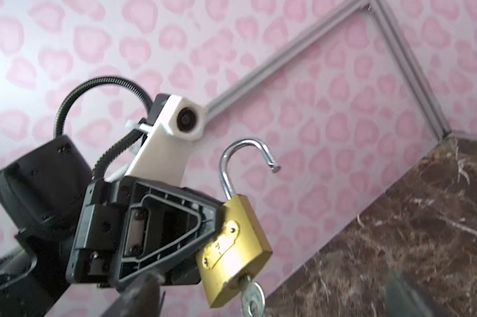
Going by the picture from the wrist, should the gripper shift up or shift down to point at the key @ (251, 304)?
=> down
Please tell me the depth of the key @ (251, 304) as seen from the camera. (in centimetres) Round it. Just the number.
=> 16
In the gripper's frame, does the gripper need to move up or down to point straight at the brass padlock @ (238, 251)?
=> down
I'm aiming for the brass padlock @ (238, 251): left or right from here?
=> left
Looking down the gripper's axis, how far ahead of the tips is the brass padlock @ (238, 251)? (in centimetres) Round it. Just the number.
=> 6
